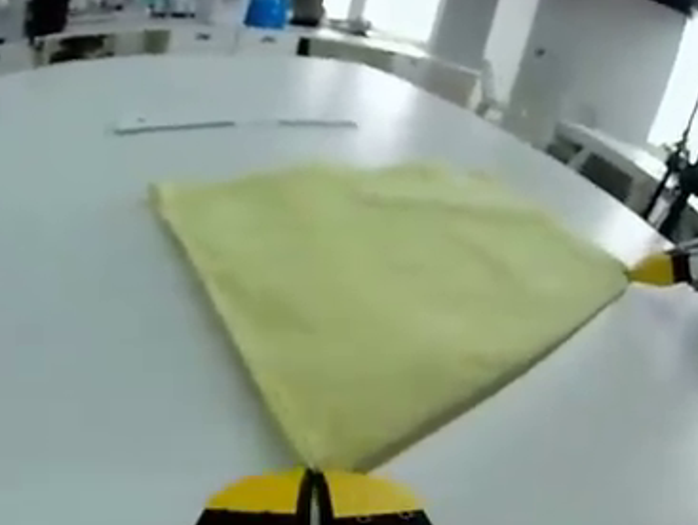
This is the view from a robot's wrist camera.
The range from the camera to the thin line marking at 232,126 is 41.6cm.
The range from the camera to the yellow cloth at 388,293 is 22.0cm.
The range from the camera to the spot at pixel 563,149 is 208.5cm.
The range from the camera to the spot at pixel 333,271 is 22.5cm.
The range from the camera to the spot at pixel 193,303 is 18.5cm.
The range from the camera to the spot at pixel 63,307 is 16.0cm.
